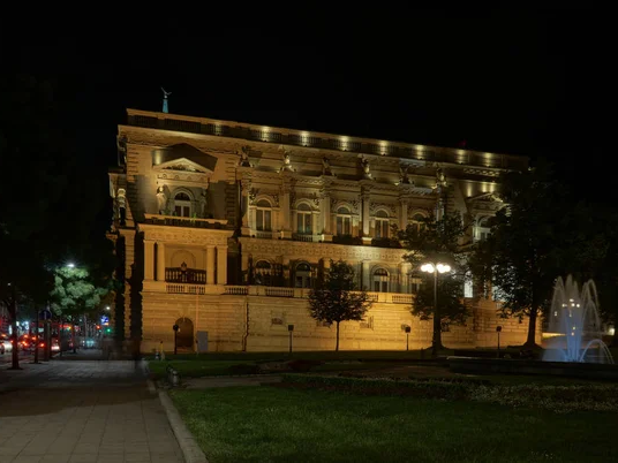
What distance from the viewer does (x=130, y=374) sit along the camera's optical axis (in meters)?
31.6

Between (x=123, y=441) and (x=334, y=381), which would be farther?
(x=334, y=381)

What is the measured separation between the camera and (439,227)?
57.0 meters

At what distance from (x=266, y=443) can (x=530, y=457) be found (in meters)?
3.85

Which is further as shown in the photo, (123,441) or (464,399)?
(464,399)

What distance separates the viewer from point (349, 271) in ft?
193

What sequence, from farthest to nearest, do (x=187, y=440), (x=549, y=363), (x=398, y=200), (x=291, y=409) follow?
1. (x=398, y=200)
2. (x=549, y=363)
3. (x=291, y=409)
4. (x=187, y=440)

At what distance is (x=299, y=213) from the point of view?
64.2 metres

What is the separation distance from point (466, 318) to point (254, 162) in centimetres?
2409

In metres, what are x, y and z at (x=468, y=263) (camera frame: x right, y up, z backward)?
(12.45, -2.47, -54.21)

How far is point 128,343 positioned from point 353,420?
4497cm

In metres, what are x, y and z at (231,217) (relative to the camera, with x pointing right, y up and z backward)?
(-6.80, 1.26, -60.80)

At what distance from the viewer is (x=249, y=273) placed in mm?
60924

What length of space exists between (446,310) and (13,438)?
157 feet

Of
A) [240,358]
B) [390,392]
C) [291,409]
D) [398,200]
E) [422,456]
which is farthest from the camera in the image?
[398,200]

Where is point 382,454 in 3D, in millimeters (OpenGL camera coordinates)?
(991, -3020, -9419)

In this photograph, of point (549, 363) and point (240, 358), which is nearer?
point (549, 363)

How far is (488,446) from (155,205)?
168 ft

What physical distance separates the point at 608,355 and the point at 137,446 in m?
28.9

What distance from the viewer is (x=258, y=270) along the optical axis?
61828 mm

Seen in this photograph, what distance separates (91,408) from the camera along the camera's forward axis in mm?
17065

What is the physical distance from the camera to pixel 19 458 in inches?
407

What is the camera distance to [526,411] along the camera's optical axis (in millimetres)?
13424
